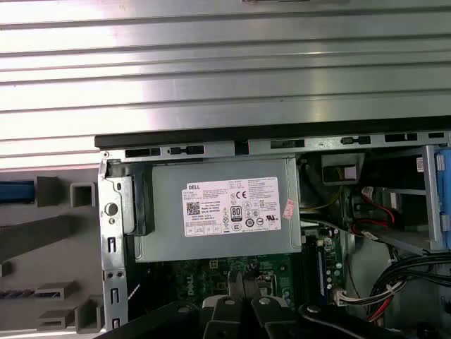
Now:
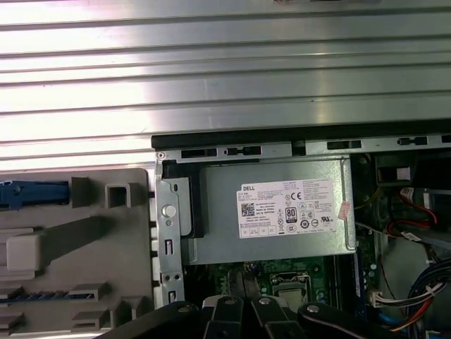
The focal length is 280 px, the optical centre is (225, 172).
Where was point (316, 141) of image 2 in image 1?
[259, 140]
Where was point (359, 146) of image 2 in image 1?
[303, 145]
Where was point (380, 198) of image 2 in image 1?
[346, 197]
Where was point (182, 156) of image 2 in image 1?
[127, 155]
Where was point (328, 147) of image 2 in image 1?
[272, 147]
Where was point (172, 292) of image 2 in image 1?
[114, 289]
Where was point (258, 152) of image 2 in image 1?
[202, 152]
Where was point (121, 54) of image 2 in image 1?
[90, 55]
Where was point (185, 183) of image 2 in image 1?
[128, 182]
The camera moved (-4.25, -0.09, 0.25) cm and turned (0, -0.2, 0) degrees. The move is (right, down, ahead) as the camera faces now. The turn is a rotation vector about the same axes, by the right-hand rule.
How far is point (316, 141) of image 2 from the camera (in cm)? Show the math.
Match in image 1: (259, 140)
Lens distortion: small
Corrected for the turn = (259, 140) rotated by (0, 0.2, 0) degrees = (260, 140)
Disparity in x = 260 − 316 = -56 px
Pixels from centre = 260 − 225 = 35 px
Depth = (focal length × move right − pixels from centre × move ahead) ÷ disparity = (280 × (-4.25) − 35 × 0.25) ÷ (-56) = (-1190 − 8.75) ÷ (-56) = -1198.75 ÷ (-56) = 21.4 cm
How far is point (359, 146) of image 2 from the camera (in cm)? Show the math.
Match in image 1: (303, 145)
Lens distortion: small
Corrected for the turn = (303, 145) rotated by (0, 0.2, 0) degrees = (304, 145)
Disparity in x = 304 − 359 = -55 px
Pixels from centre = 304 − 225 = 79 px
Depth = (focal length × move right − pixels from centre × move ahead) ÷ disparity = (280 × (-4.25) − 79 × 0.25) ÷ (-55) = (-1190 − 19.75) ÷ (-55) = -1209.75 ÷ (-55) = 22.0 cm
